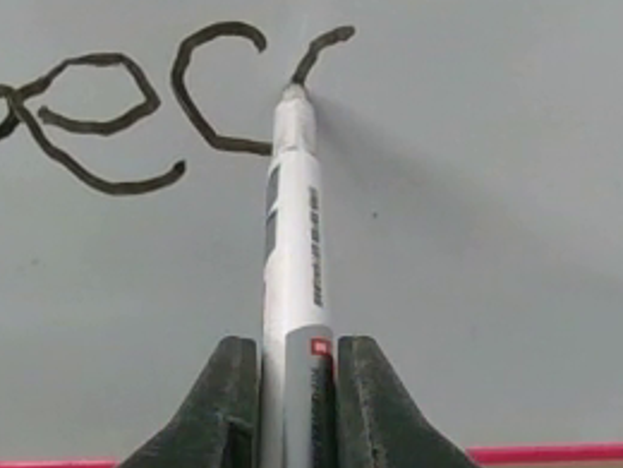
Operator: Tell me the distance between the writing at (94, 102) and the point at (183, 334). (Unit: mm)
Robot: 66 millimeters.
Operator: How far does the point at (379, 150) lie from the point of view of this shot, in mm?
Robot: 222 millimeters.
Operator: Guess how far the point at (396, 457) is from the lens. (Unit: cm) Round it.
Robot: 10 centimeters.
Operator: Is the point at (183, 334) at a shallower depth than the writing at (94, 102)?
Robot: No.
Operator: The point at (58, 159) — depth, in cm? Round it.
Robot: 23 centimeters.
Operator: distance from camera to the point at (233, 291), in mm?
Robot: 246 millimeters.
